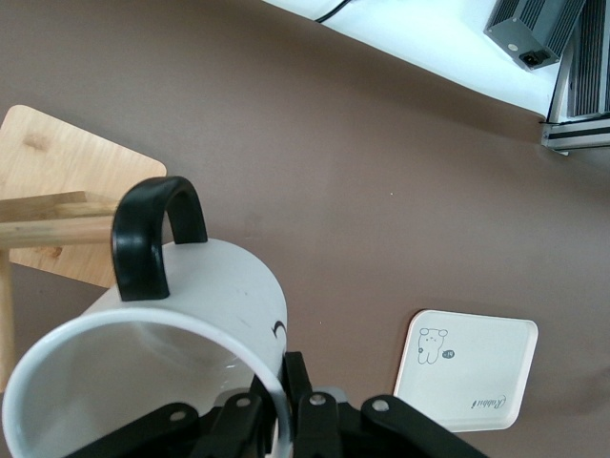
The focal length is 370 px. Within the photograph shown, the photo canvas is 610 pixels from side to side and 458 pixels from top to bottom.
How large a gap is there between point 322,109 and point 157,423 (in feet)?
1.516

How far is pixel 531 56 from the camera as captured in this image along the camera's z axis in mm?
597

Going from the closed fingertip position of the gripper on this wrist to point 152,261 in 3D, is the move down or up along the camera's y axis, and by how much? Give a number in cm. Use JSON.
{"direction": "up", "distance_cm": 5.3}

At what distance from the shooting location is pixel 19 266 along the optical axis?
40.2 cm

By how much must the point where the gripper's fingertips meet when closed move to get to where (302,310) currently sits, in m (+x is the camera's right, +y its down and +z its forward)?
(0.002, 0.049, 0.368)

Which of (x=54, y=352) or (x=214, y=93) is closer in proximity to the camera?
(x=54, y=352)

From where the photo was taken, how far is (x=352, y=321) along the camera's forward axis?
56.5cm

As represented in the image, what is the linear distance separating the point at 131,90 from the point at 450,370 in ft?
2.138

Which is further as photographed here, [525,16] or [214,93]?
[525,16]

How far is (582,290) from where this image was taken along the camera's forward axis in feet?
2.478

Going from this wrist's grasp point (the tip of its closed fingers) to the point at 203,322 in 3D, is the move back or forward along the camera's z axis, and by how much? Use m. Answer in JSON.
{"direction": "back", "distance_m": 0.052}

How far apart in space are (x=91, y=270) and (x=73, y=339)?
1.088 ft

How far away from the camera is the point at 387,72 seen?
531 millimetres

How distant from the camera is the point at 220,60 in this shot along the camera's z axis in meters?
0.449

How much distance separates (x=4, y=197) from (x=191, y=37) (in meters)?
0.271

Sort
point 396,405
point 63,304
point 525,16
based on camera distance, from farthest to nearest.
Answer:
point 525,16 → point 63,304 → point 396,405

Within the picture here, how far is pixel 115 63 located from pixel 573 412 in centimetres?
105.6

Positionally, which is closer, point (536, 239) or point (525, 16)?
point (525, 16)

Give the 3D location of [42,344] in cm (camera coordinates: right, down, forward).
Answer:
(-8.1, 3.4, 11.1)

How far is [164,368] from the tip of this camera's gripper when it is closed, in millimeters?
70

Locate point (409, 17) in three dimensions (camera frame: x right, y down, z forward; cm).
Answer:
(14.8, -31.5, 53.6)

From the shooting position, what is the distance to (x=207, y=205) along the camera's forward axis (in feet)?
1.529

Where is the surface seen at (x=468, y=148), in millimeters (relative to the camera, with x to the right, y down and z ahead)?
(263, -138, 602)

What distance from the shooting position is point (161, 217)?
121mm

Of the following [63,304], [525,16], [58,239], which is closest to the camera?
[58,239]

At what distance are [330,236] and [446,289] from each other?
240 mm

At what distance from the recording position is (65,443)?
0.136 metres
